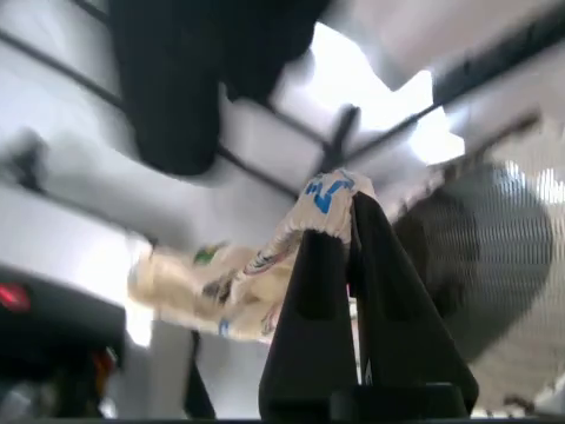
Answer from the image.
deeper object, point [374, 44] vs point [7, 317]: point [374, 44]
depth difference (point [236, 219] farther than point [542, 325]): 25.5 cm
estimated depth of point [409, 229]: 87.3 cm
point [98, 335] camera range: 49.5 cm
lens-to-point [238, 372] distance: 76.0 cm
distance between point [7, 317] and point [374, 44]: 86.3 cm
